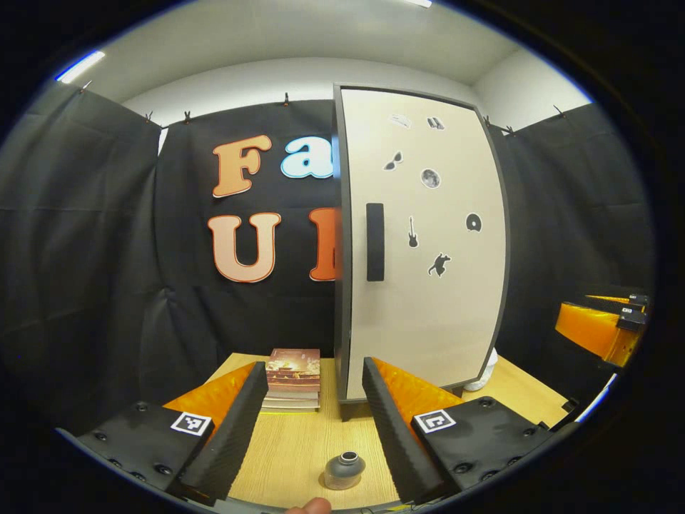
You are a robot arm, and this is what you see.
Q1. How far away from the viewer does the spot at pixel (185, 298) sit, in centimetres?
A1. 85.7 centimetres from the camera.

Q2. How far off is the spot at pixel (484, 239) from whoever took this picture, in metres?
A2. Looks like 0.429 metres.

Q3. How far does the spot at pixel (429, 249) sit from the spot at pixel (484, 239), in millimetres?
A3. I'd say 142 millimetres.

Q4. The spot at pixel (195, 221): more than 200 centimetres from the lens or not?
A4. no

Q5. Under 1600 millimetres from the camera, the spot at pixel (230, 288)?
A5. yes

